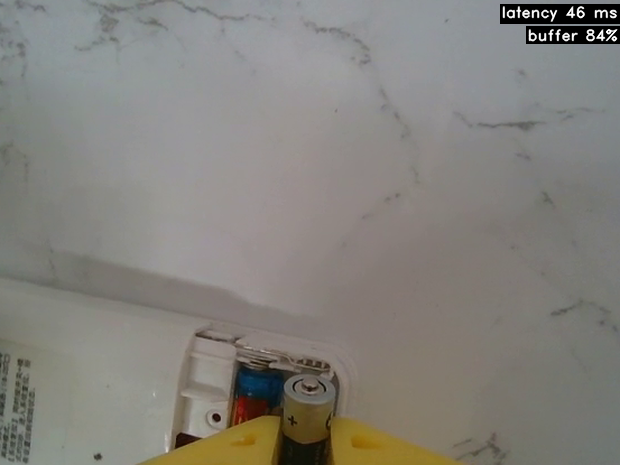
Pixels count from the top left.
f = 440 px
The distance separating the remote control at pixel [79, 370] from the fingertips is 5 cm.
